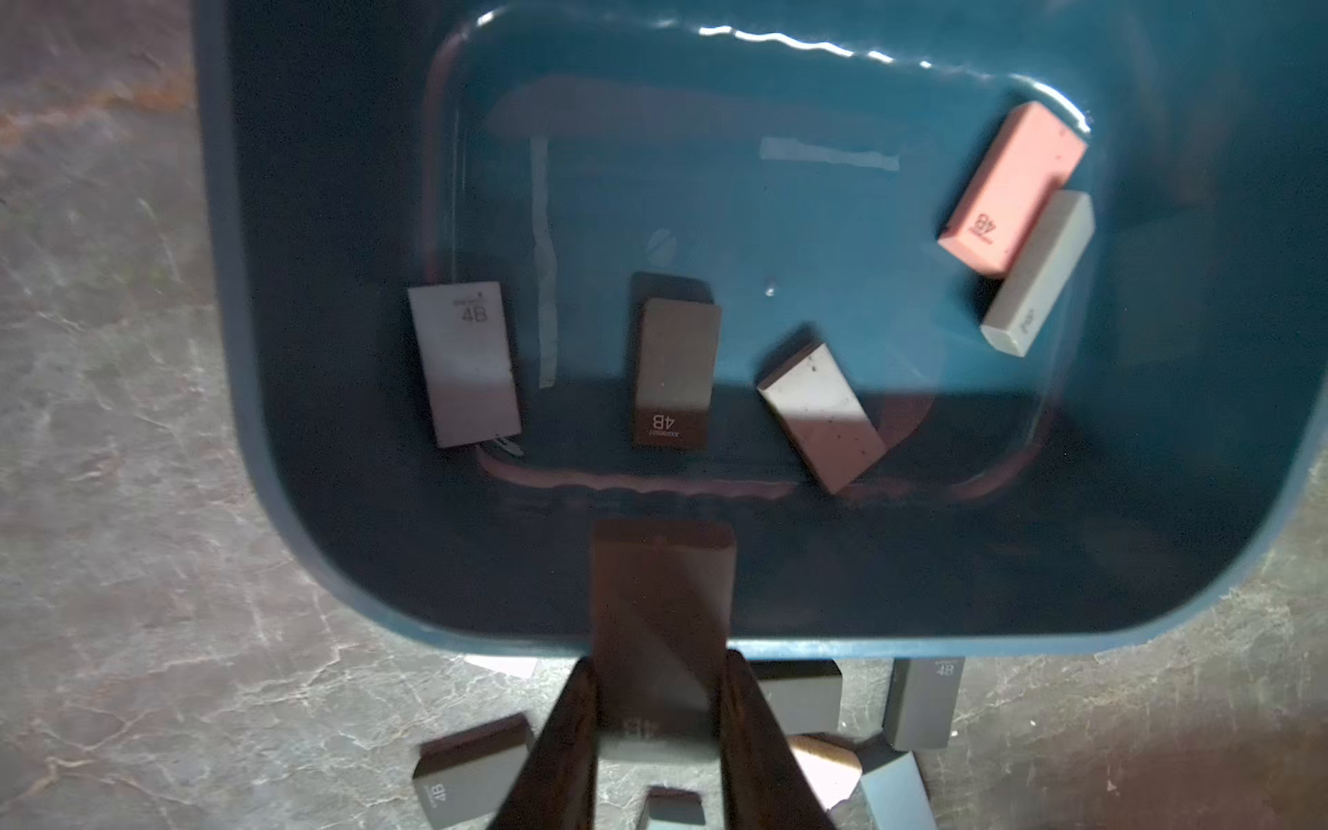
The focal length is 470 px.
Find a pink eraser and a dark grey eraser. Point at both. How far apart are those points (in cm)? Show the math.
Pink eraser: pixel (1035, 153), depth: about 14.6 cm
Dark grey eraser: pixel (924, 681), depth: about 18.9 cm
Difference across the image: about 17.9 cm
Depth difference = 18.9 - 14.6 = 4.3 cm
Straight-line distance = sqrt(difference across the image^2 + depth difference^2) = sqrt(17.9^2 + 4.3^2) = 18.4 cm
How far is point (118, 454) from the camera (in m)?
0.148
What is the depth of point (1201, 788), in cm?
23.2
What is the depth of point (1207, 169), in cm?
13.2
